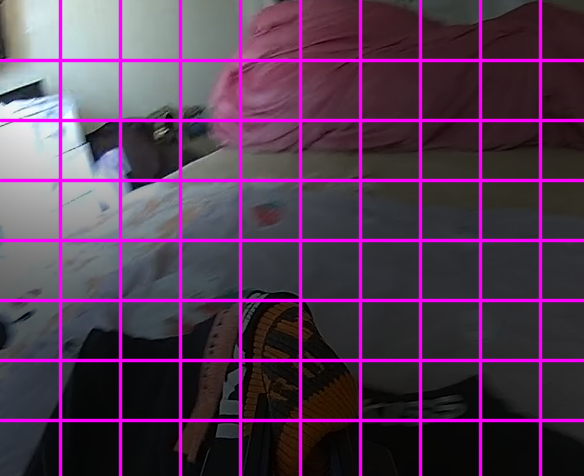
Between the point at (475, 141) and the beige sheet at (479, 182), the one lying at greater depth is the point at (475, 141).
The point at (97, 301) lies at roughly 52 cm from the camera.
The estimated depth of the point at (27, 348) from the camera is 45 cm.
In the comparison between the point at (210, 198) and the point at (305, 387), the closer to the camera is the point at (305, 387).
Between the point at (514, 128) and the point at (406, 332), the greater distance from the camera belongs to the point at (514, 128).
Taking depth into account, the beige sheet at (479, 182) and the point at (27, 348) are 78 cm apart.
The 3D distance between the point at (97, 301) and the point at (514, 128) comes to 98 cm.
